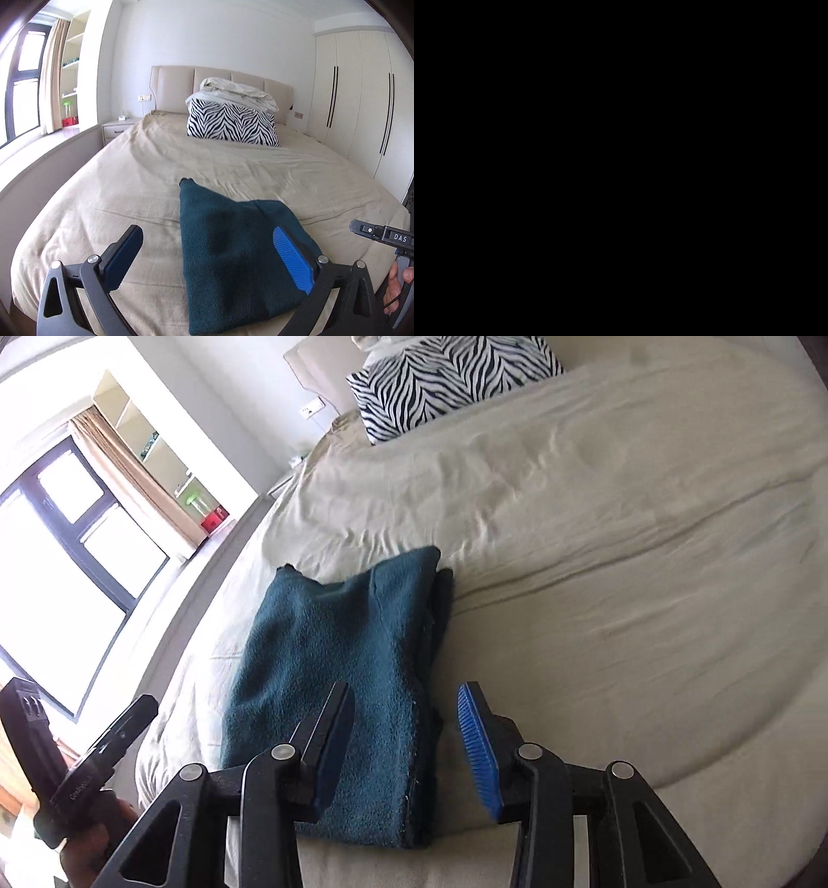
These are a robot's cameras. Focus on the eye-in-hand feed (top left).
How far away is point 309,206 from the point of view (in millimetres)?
389

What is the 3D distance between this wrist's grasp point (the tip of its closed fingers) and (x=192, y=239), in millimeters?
131

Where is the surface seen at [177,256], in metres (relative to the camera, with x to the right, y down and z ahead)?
(-0.047, 0.130, 0.235)

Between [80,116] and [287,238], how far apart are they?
2.193 meters

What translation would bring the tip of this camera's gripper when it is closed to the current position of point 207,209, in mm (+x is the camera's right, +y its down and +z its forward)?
(1, 25, 163)

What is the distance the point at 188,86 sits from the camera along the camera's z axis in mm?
1600

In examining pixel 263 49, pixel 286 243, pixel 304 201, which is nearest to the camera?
pixel 286 243

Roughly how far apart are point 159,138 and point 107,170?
40.4 centimetres

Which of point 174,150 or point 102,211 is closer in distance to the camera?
point 102,211

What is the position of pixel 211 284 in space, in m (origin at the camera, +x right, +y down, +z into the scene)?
(0.006, 0.146, 0.180)

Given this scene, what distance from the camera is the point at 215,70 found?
1553mm

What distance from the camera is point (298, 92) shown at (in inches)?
69.69

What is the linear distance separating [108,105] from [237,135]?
1791mm

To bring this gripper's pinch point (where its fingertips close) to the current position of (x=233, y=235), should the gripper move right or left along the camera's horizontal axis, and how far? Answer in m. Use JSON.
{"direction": "right", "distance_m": 0.045}

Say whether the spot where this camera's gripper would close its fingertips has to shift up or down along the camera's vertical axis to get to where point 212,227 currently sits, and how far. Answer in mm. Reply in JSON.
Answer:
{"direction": "down", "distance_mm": 50}

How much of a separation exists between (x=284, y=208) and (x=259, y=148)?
53.4 cm

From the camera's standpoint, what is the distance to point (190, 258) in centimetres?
21.5

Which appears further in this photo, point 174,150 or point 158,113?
point 158,113

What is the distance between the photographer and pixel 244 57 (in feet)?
5.073

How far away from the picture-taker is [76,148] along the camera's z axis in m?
1.122

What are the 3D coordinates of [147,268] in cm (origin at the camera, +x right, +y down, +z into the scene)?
(-9.2, 14.1, 20.5)

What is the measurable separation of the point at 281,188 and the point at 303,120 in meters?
2.164

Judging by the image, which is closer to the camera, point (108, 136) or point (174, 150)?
point (174, 150)

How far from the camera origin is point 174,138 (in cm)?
80.8

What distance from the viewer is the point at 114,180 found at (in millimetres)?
402

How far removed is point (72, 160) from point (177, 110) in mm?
1284

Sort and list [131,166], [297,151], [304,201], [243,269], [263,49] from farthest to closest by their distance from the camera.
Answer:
[263,49]
[297,151]
[131,166]
[304,201]
[243,269]
